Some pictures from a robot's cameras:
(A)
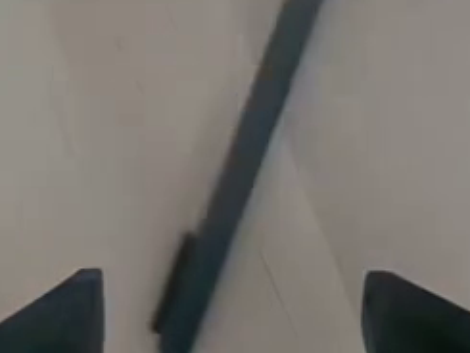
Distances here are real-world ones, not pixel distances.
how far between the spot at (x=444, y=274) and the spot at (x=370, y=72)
2 inches
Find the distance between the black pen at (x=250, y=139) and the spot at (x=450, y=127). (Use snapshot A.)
2 inches
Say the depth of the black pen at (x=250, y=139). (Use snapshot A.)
7 inches
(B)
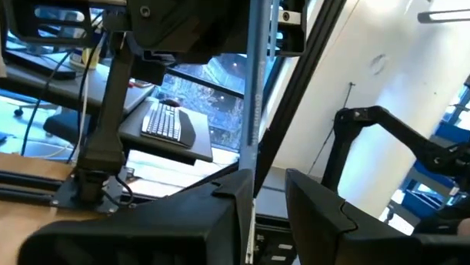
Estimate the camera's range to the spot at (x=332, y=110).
129 inches
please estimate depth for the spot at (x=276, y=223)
29 inches
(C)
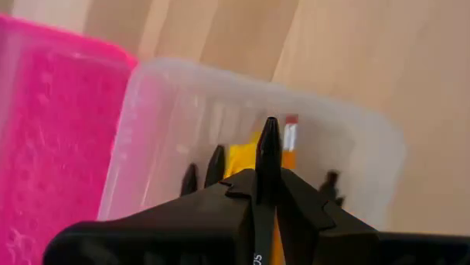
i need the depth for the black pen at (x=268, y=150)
4 inches
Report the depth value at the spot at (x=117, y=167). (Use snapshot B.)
21 inches
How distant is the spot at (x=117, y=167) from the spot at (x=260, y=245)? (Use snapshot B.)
18 inches
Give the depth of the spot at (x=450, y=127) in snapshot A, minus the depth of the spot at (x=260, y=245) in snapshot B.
-21 inches
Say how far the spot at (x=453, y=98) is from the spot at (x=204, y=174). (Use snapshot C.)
6 inches
